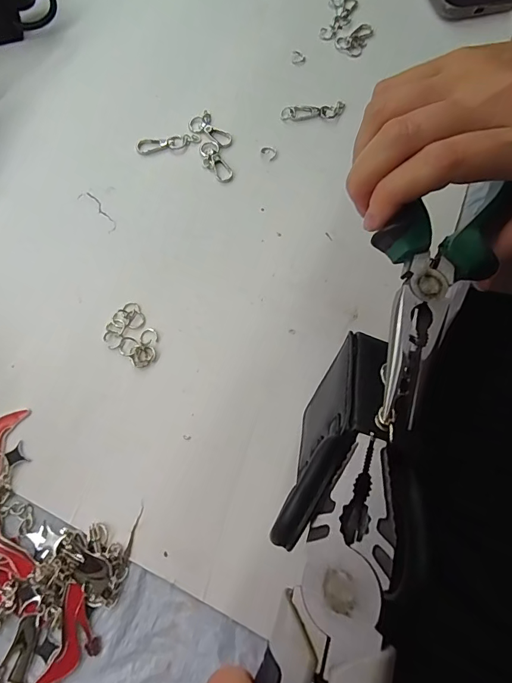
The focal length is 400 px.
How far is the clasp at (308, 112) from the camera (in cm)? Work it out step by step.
Opposite edges: (280, 115), (345, 109)
Actual span ~ 5.4 cm
Span in pixels = sqrt((345 - 280)**2 + (115 - 109)**2) = 65 px
Distance = focal length * actual span / span in pixels = 400 * 5.4 / 65 = 33.2 cm
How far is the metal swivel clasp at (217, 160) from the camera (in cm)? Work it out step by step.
Opposite edges: (203, 142), (225, 183)
Actual span ~ 3.7 cm
Span in pixels = sqrt((225 - 203)**2 + (183 - 142)**2) = 47 px
Distance = focal length * actual span / span in pixels = 400 * 3.7 / 47 = 31.5 cm
